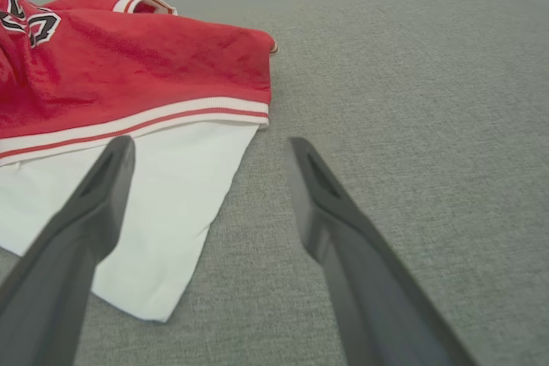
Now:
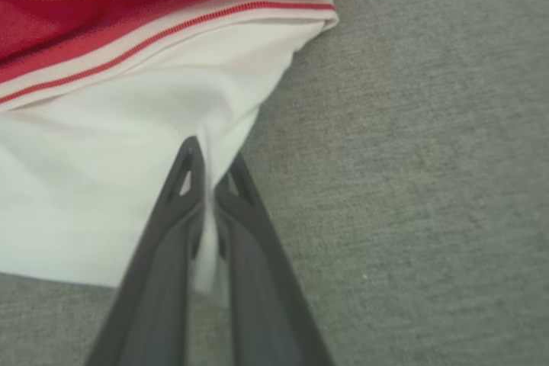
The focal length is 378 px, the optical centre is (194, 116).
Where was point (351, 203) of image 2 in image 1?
[274, 226]
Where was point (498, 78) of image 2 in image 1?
[372, 160]
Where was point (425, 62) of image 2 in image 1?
[329, 149]
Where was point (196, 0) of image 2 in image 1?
[189, 100]
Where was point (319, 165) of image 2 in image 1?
[257, 203]
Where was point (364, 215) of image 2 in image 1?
[281, 232]
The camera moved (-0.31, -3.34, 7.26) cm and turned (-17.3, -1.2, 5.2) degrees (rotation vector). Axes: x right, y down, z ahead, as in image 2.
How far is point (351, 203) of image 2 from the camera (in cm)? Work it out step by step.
Match in image 1: (274, 226)
Lens distortion: small
With the camera's turn undone = (274, 226) rotated by (17.3, 1.2, -5.2) degrees = (283, 102)
Disparity in y = 102 - 203 = -101 px
Pixels from centre = 102 - 116 = -14 px
Depth = (focal length × move down - pixels from centre × move ahead) / disparity = (378 × (-3.34) - (-14) × 7.26) / (-101) = (-1262.52 - (-101.64)) / (-101) = -1160.88 / (-101) = 11.5 cm
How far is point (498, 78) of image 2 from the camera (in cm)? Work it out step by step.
Match in image 1: (372, 160)
Lens distortion: too large to triangulate
Depth ≈ 12.5 cm
